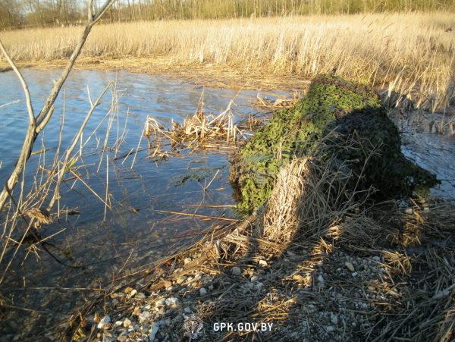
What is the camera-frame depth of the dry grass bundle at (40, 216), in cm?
267.2
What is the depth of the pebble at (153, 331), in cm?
187.7
